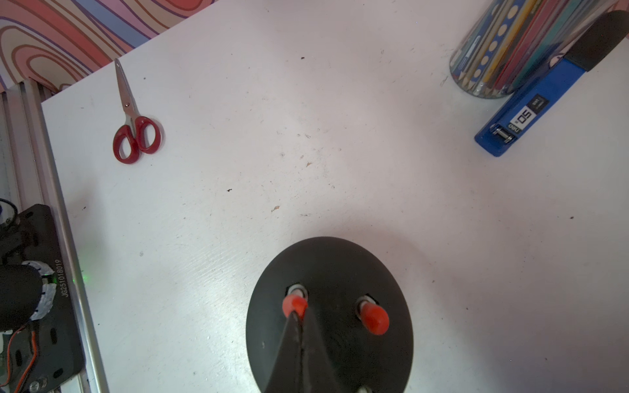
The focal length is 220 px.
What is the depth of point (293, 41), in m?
0.321
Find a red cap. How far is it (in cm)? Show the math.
Location: (374, 317)
Opposite edges: (365, 326), (383, 308)
Size in the image = √((383 − 365)² + (326 − 308)²) = 25 px
Real size ≈ 1.2 cm
Distance = focal length × real size / size in the image = 220 × 1.2 / 25 = 10.6 cm
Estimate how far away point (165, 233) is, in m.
0.265
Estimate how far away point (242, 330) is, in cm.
23.1
